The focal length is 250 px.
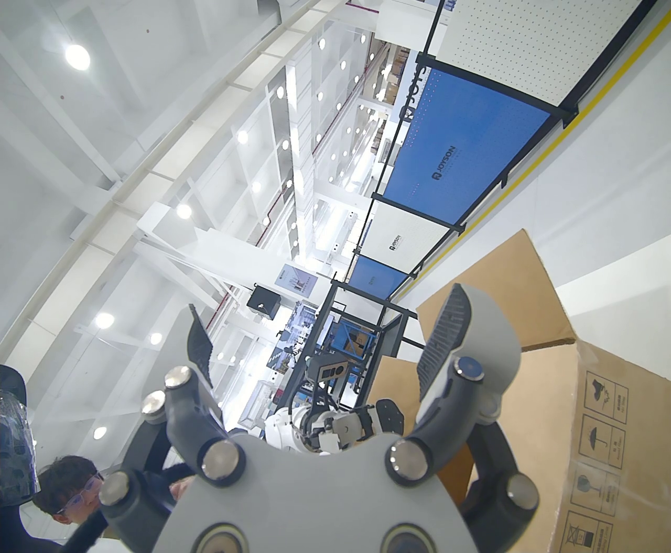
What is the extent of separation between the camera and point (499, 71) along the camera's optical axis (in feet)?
5.048

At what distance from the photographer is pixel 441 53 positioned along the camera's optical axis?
1.598 m

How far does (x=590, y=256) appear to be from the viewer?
1081mm

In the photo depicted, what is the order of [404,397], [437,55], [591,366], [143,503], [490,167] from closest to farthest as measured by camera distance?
[143,503] < [591,366] < [404,397] < [437,55] < [490,167]

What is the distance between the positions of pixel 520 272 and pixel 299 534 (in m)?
0.322

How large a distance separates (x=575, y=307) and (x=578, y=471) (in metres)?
0.335

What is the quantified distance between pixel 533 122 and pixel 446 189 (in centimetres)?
92.4

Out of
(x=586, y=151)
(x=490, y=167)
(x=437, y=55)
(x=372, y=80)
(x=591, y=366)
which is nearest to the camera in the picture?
(x=591, y=366)

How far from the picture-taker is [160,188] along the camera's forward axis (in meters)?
3.215

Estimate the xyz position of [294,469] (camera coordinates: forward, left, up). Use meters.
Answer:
(0.055, 0.006, -0.041)

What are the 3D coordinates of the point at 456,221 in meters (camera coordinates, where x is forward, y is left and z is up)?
(2.846, -1.536, 0.689)

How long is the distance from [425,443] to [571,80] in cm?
247.5

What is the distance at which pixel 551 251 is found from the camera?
4.440ft

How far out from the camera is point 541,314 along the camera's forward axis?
0.252 metres

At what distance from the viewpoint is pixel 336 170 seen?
5.873m

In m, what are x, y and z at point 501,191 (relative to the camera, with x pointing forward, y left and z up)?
(2.229, -1.648, 0.832)

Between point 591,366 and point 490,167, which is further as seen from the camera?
point 490,167

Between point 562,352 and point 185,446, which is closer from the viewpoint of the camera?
point 185,446

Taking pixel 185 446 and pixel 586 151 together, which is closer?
pixel 185 446

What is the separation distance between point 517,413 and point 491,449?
25.2cm

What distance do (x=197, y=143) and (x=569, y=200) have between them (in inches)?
157.46

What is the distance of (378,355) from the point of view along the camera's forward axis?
1.236 m

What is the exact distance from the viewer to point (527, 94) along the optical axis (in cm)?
158.0
